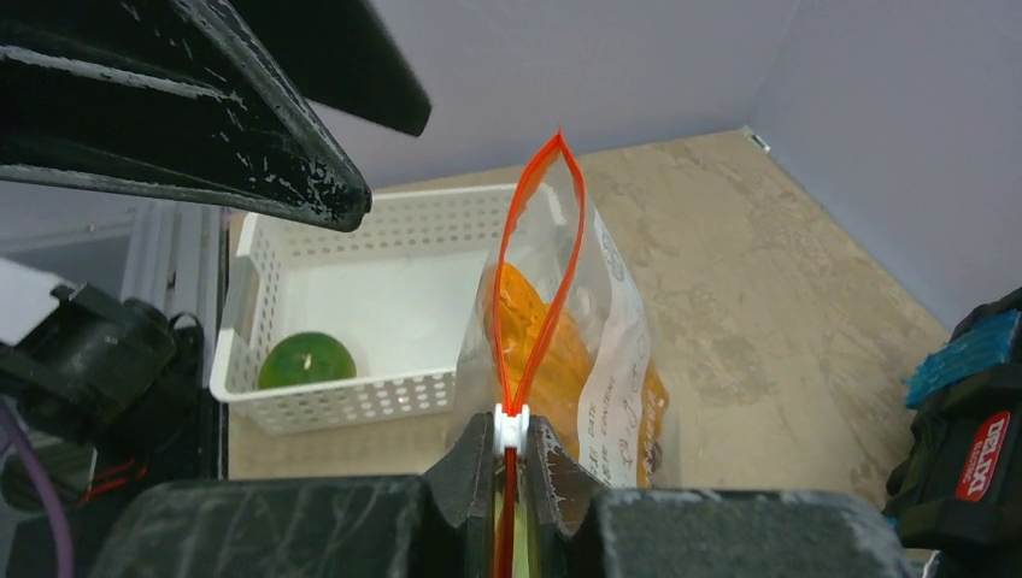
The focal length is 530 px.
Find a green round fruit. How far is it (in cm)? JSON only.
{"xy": [310, 358], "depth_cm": 42.1}
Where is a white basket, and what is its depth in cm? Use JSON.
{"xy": [374, 285], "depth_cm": 54.7}
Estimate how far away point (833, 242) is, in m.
0.629
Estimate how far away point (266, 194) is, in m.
0.114
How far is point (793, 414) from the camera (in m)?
0.477
